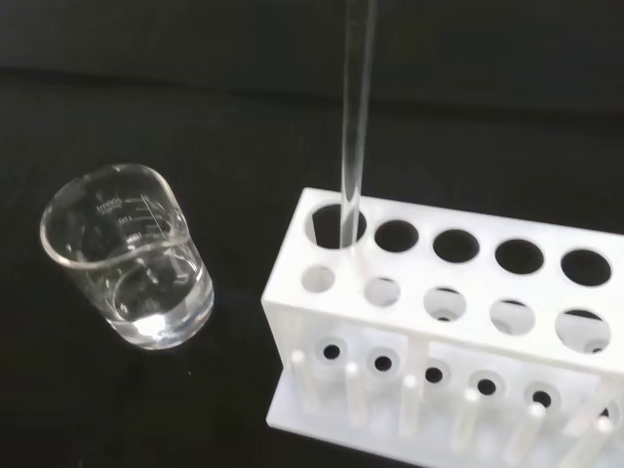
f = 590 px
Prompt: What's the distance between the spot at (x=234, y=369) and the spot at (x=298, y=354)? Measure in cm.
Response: They're about 8.9 cm apart.

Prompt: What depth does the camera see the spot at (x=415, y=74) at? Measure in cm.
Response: 48.5 cm or so.

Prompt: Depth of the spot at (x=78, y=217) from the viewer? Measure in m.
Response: The spot at (x=78, y=217) sits about 0.327 m away.

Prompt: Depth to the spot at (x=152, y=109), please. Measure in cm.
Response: Approximately 49.2 cm.

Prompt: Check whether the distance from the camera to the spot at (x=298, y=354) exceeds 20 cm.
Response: yes

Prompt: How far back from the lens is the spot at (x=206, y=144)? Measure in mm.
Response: The spot at (x=206, y=144) sits about 463 mm away.

